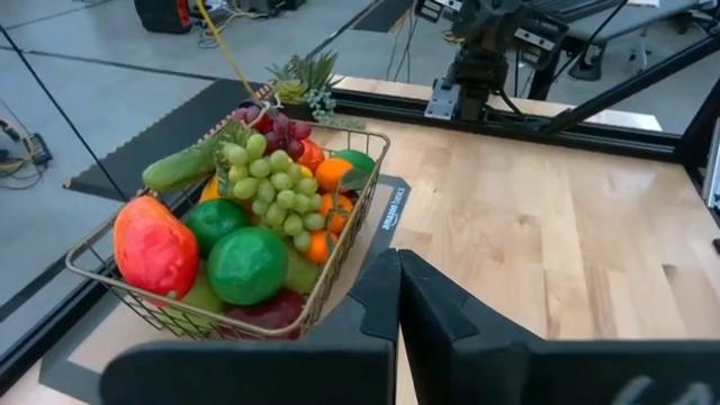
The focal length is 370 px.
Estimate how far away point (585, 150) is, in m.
0.64
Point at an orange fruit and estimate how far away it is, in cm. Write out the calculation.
Pixel: (318, 252)
Edge pixels: (317, 262), (325, 230)
Size in the image = √((325 − 317)² + (262 − 230)²) = 33 px
True size ≈ 3.3 cm
Distance from the camera = focal length × true size / size in the image = 370 × 3.3 / 33 = 37.0 cm
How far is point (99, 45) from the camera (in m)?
3.58
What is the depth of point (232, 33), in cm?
383.5
